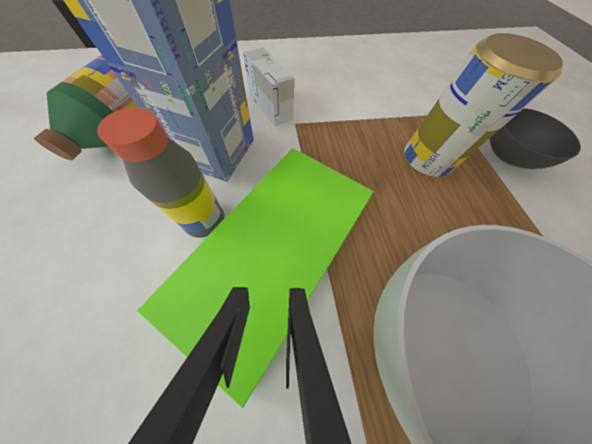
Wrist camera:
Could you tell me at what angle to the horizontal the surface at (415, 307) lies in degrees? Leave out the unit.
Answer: 0
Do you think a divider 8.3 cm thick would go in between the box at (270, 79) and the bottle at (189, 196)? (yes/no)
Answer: yes
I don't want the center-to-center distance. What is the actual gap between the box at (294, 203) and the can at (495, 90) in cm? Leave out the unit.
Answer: 8.8
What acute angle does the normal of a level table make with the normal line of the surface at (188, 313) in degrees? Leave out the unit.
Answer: 0
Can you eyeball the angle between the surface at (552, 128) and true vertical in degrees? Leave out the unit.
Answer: 6
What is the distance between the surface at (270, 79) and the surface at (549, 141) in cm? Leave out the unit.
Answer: 38.0
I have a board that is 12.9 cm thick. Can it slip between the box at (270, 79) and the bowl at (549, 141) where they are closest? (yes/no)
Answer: yes
